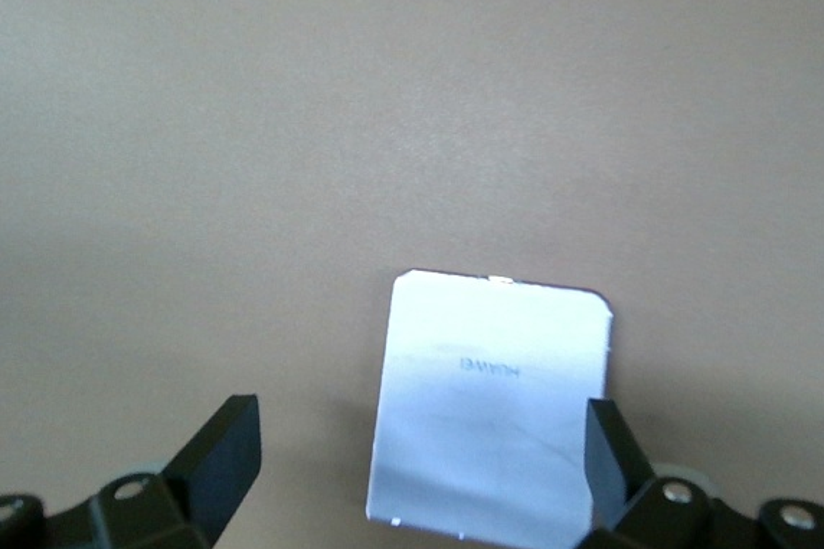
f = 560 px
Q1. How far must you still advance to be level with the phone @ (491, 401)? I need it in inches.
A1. 1.1 in in the pointing direction.

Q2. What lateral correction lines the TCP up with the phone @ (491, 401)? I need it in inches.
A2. Looks like 0.8 in right.

